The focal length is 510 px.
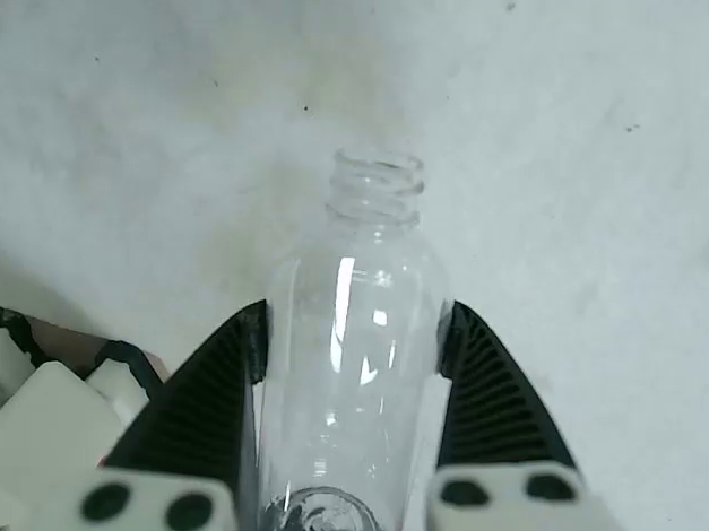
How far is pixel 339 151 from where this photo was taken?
16.0 cm

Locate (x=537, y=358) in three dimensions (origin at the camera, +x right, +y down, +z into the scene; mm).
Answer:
(67, 34, 190)

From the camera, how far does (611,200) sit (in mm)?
156

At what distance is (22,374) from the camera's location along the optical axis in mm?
226

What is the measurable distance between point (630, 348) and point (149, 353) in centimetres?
18.9

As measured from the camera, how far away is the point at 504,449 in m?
0.09

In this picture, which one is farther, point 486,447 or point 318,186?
point 318,186

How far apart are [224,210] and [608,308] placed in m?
0.14

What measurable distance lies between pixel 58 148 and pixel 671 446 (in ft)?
0.82

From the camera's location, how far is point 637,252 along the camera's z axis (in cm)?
16.3

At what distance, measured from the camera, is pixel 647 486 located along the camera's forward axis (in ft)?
0.70

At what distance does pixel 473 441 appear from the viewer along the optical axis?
0.301 ft

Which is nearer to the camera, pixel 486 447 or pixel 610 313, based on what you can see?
pixel 486 447

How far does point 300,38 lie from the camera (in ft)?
0.47

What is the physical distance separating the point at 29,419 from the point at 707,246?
0.796 ft

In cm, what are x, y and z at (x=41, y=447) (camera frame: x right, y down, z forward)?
(-11.8, 6.9, 19.4)

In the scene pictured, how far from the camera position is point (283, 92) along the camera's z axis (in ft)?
0.50

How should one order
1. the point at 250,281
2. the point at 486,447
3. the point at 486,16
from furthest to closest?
the point at 250,281
the point at 486,16
the point at 486,447

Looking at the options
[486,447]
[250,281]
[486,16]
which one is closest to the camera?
[486,447]

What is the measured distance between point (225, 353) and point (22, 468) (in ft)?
0.43

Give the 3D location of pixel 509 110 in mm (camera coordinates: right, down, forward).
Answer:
(44, -44, 147)

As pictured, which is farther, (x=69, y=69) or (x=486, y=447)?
(x=69, y=69)

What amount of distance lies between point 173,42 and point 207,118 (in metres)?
0.02
